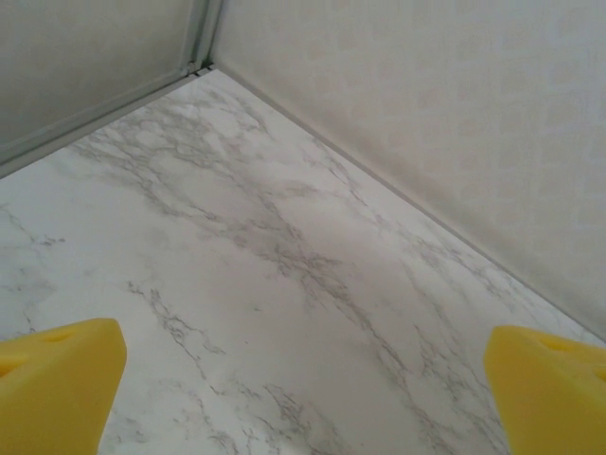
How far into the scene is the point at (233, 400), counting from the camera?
11.3 inches.

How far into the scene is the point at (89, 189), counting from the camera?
13.4 inches.

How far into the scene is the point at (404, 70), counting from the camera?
18.1 inches.

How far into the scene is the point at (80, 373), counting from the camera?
3.1 inches.

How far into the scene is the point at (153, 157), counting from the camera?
15.5 inches.

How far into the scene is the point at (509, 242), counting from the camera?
21.2 inches.

